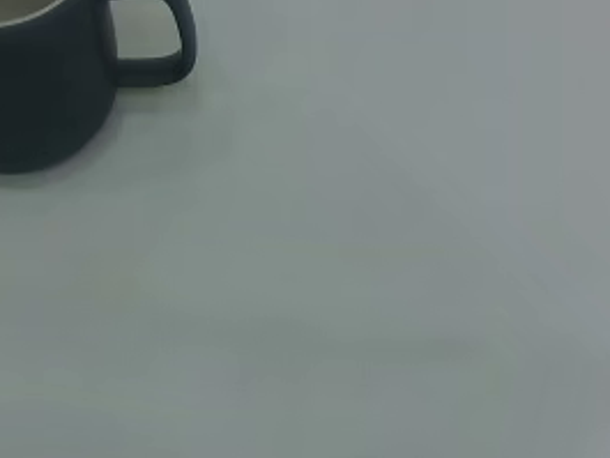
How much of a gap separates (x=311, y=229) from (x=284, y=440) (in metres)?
0.100

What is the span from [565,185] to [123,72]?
0.639 feet

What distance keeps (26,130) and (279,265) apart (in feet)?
0.385

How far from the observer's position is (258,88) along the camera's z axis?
628 millimetres

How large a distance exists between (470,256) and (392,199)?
0.137 ft

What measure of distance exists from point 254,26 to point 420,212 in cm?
12.5

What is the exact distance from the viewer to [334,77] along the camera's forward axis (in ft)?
2.081

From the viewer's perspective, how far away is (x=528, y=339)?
1.831 feet

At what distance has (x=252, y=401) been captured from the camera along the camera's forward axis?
533mm

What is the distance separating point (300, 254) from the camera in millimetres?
576

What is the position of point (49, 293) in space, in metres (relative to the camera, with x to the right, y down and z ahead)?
(-0.103, 0.026, 0.557)

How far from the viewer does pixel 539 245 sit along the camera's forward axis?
58.6 centimetres

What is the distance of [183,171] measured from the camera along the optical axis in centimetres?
59.8

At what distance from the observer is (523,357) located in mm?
553

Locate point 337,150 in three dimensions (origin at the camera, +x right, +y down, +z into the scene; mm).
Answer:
(14, -33, 609)

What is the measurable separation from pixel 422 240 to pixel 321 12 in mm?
134

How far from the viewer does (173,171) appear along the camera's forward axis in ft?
1.962

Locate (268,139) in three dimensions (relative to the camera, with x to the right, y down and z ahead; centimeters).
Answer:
(-1.6, -3.9, 61.1)
